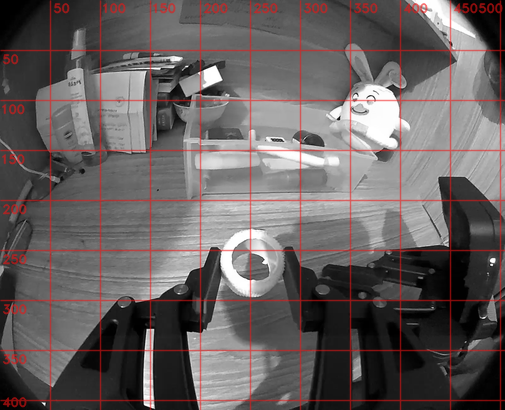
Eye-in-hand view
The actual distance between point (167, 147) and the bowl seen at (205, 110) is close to 3.4 inches.
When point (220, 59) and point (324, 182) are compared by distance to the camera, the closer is point (324, 182).
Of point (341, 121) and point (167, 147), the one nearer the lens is point (167, 147).
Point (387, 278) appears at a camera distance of 5.2 inches.
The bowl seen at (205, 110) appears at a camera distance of 11.4 inches.
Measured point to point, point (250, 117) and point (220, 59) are 6.2 inches apart.
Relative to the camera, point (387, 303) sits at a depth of 2.4 inches.
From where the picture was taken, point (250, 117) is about 12.5 inches away.
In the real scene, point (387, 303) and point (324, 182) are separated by 8.3 inches, point to point.
